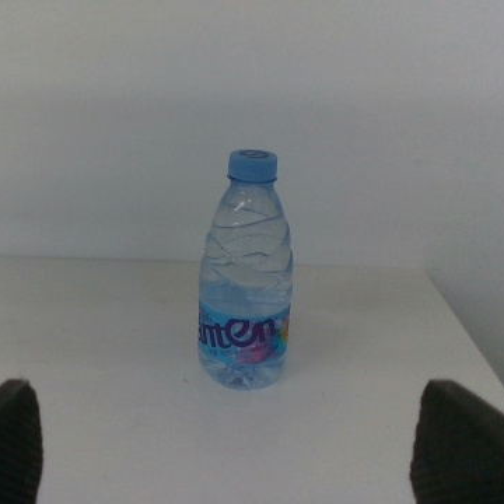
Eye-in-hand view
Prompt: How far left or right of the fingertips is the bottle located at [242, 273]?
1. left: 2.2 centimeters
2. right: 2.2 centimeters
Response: 2

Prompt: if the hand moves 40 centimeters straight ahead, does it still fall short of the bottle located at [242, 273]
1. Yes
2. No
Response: 2

